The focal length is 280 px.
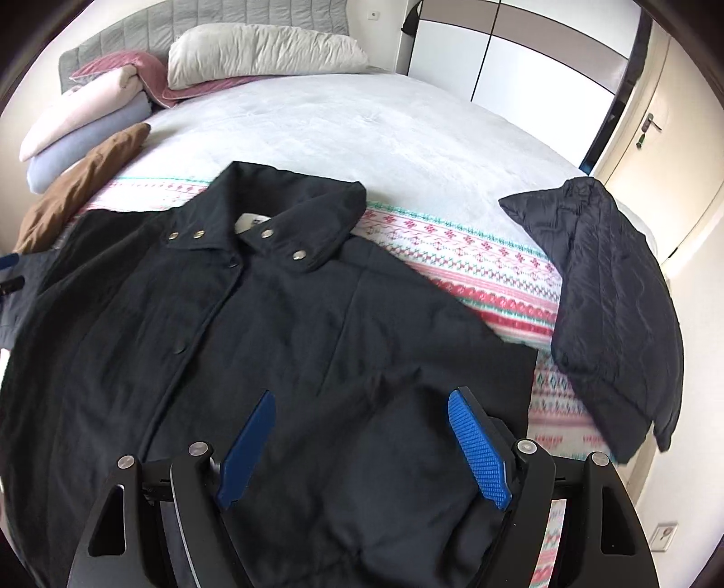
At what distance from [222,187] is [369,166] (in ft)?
0.825

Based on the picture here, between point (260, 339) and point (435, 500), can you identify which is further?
point (260, 339)

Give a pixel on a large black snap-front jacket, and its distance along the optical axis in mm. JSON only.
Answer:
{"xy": [281, 326], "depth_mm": 241}

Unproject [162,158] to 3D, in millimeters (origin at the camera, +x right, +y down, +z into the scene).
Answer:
(-429, -340, 410)

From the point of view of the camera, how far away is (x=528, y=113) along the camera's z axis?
3.883 feet

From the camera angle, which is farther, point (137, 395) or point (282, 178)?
point (282, 178)

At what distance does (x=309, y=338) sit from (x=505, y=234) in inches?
13.44

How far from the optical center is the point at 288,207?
327 millimetres

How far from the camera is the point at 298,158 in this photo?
1.412ft

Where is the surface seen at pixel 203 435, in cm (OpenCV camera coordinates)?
(-12.6, 9.4, 18.2)

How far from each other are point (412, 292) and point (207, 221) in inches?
10.05

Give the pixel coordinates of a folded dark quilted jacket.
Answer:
(611, 299)

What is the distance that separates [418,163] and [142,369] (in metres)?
0.534

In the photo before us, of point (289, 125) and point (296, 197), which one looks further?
point (289, 125)

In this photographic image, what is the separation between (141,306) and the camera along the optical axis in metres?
0.232

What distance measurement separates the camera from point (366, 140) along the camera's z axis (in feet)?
1.639

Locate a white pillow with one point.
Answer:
[263,50]

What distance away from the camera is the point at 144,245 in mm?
275

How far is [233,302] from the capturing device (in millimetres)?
251

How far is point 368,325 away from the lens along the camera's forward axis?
24.2 cm

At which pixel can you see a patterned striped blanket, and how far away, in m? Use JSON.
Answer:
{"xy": [475, 267], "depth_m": 0.334}
